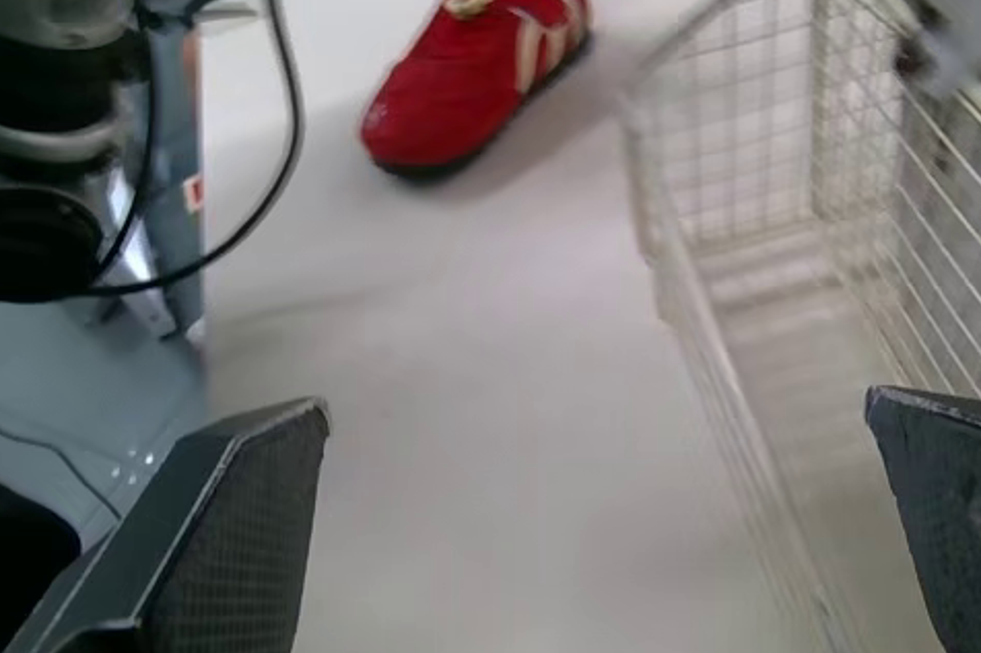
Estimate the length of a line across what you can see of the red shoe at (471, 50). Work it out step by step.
True size: about 7.1 cm
Edges: (433, 12), (523, 102)
Size in the image = sqrt((523 - 433)^2 + (102 - 12)^2) = 127 px
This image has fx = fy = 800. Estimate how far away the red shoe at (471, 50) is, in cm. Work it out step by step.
Distance from the camera = focal length * true size / size in the image = 800 * 7.1 / 127 = 44.7 cm
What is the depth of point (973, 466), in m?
0.08
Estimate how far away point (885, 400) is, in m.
0.10
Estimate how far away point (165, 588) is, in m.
0.06
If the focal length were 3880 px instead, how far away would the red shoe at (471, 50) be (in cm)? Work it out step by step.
Distance from the camera = focal length * true size / size in the image = 3880 * 7.1 / 127 = 216.9 cm
